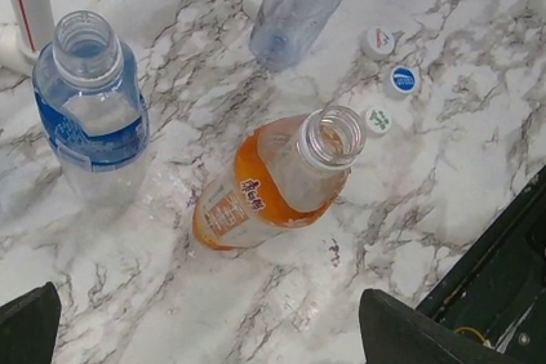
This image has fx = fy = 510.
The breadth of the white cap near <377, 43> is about 32 mm.
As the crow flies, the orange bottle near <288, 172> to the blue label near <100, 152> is 106 mm.
